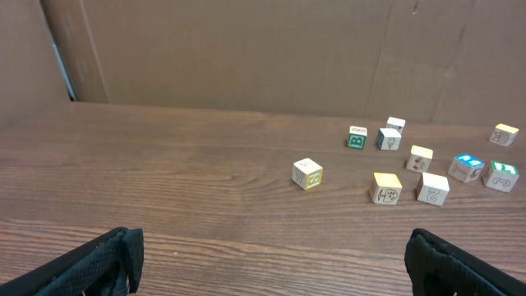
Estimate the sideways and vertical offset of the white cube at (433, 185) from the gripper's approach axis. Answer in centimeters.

Right 22 cm; down 13 cm.

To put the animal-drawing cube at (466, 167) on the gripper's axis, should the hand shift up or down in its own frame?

Down.

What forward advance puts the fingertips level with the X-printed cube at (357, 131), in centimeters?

37 cm.

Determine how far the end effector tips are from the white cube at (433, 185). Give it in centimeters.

34 cm.

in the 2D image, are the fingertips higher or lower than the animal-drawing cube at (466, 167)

Lower.

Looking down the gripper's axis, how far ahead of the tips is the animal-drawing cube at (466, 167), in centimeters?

27 cm.

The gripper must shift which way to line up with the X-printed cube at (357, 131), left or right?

Right.

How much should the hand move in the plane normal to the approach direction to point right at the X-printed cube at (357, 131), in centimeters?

Right 17 cm; down 11 cm.

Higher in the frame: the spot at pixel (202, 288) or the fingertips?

The fingertips.

